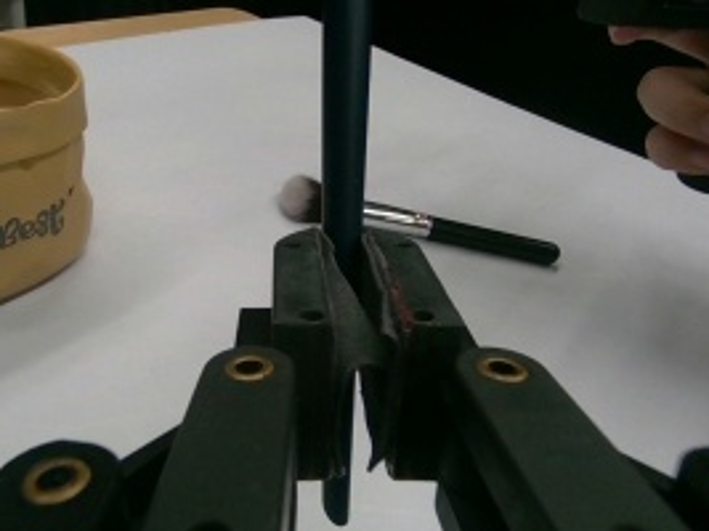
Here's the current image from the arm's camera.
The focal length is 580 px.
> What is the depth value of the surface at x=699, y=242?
40.3 centimetres
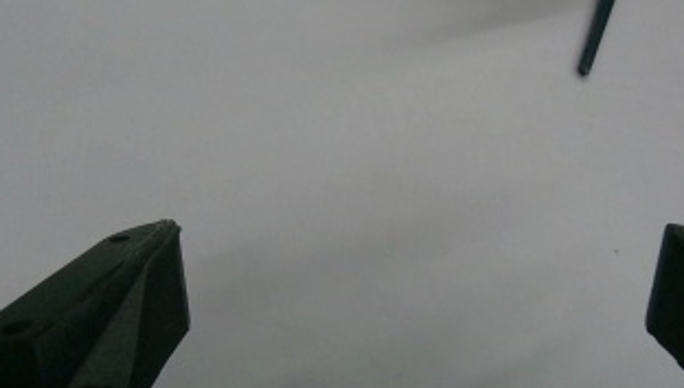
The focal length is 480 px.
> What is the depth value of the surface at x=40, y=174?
14.8 centimetres
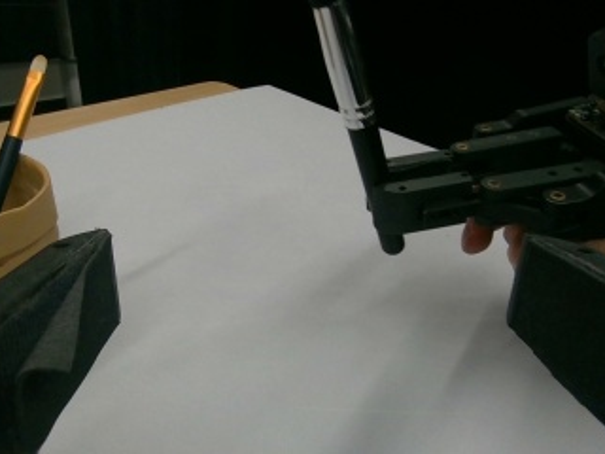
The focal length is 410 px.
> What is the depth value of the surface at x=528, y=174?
17.6 centimetres
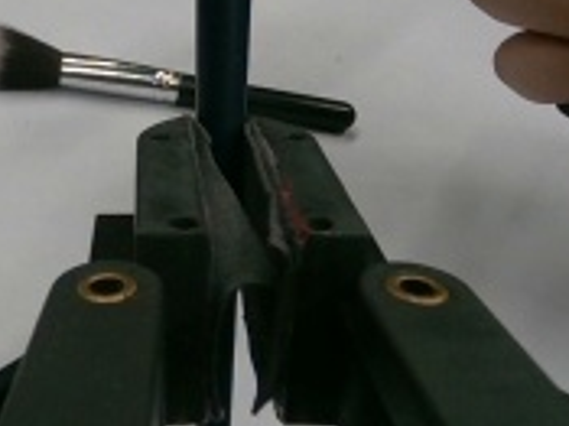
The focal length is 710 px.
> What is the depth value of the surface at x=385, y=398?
6.7 centimetres
